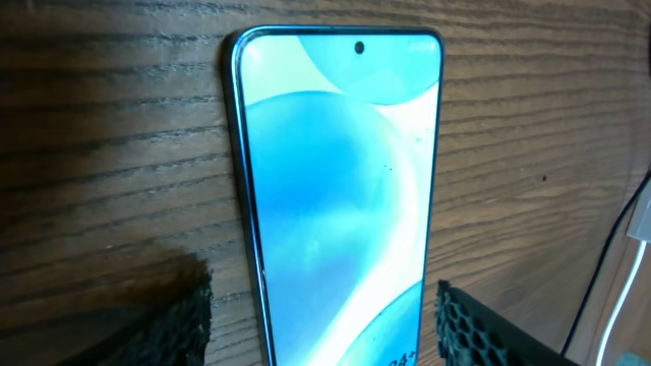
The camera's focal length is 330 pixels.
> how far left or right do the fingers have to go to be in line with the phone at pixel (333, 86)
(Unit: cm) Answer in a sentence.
To be in line with the phone, the fingertips should slide 0.3 cm to the right.
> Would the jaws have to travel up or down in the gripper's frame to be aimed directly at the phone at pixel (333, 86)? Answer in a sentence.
For pointing at the phone at pixel (333, 86), the required vertical shift in the tool frame is up.
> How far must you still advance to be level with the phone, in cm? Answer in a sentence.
Measured along the approach axis, the fingertips are short of the phone by 2.3 cm.
